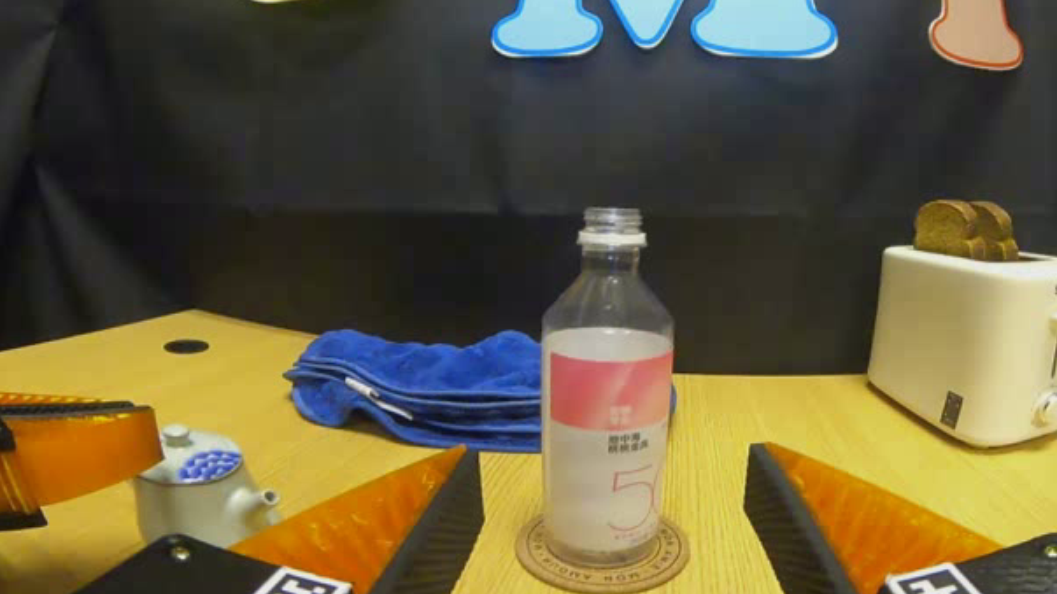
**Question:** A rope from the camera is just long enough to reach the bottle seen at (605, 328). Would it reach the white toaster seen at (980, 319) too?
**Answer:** no

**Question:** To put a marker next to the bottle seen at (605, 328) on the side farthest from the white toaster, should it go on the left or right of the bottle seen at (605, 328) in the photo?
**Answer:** left

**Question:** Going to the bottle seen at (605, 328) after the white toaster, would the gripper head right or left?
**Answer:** left

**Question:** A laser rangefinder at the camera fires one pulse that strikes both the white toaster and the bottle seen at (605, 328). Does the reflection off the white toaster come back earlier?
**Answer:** no

